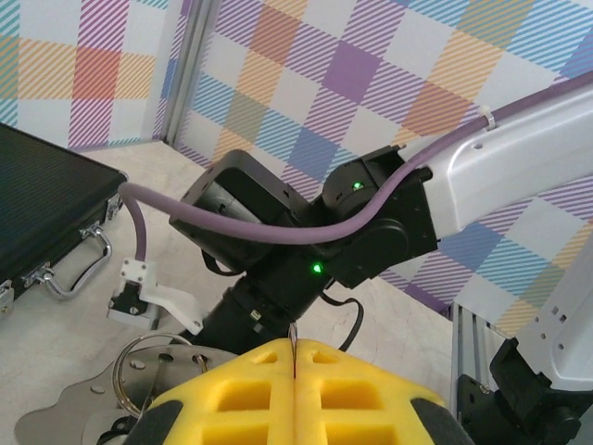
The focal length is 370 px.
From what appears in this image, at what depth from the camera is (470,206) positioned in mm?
232

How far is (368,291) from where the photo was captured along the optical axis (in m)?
0.632

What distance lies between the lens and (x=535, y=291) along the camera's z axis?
66.8 centimetres

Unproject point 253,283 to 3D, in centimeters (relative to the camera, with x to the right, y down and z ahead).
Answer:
(-2.8, 4.3, 26.6)

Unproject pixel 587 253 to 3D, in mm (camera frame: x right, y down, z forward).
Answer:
(270, 27, 327)

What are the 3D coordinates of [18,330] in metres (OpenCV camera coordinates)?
(-0.252, 0.099, 0.333)

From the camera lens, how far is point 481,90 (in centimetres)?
61.3

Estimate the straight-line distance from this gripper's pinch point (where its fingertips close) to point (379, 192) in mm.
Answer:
149

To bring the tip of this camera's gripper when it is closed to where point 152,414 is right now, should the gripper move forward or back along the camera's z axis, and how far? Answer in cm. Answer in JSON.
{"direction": "back", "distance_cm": 3.3}

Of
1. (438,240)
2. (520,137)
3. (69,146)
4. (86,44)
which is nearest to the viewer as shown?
(520,137)

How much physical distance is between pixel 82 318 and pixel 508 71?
2.305 feet

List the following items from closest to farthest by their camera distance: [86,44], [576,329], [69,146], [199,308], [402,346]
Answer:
[199,308], [576,329], [402,346], [86,44], [69,146]

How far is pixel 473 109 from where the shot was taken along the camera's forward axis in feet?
2.055

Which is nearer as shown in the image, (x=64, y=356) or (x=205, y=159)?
(x=64, y=356)

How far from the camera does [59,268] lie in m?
0.406

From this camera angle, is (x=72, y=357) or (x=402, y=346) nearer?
(x=72, y=357)

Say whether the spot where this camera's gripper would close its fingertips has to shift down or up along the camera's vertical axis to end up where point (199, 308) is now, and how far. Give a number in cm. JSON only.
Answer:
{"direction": "down", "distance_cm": 3.2}

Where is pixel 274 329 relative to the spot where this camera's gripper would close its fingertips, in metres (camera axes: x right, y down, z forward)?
(-0.013, 0.041, 0.170)

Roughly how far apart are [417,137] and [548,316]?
0.406 meters

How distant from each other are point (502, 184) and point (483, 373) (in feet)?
1.501

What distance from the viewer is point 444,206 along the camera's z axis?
228 millimetres

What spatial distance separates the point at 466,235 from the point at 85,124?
74.0cm

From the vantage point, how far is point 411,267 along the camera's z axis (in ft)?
2.453

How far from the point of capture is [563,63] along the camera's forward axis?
1.841ft

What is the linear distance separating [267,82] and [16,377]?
2.133 feet

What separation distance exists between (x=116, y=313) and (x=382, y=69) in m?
0.607

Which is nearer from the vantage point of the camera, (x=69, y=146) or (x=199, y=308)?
(x=199, y=308)
